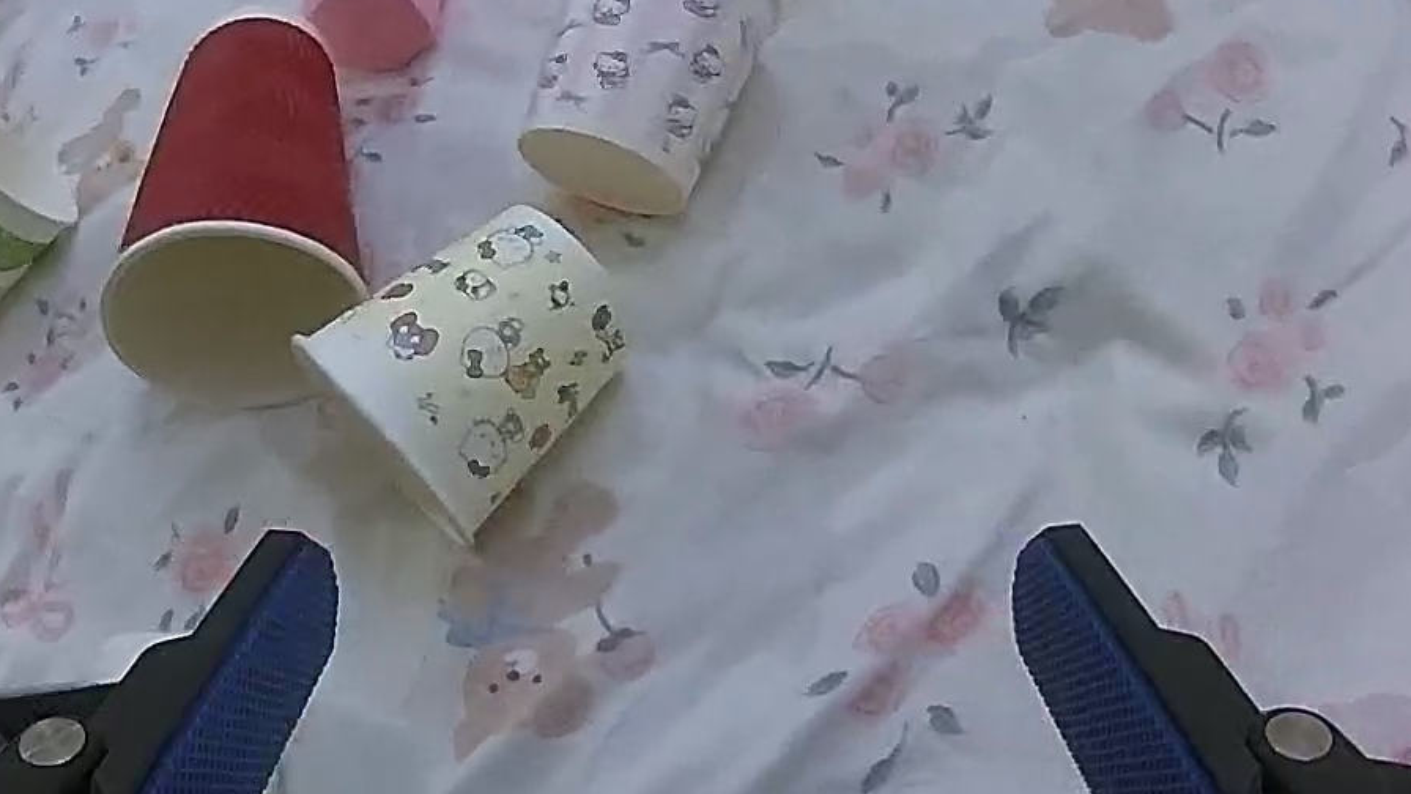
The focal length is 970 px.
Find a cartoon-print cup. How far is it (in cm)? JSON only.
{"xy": [674, 10], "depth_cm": 27.1}
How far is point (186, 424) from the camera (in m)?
0.310
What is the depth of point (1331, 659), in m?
0.167
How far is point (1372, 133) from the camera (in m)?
0.230
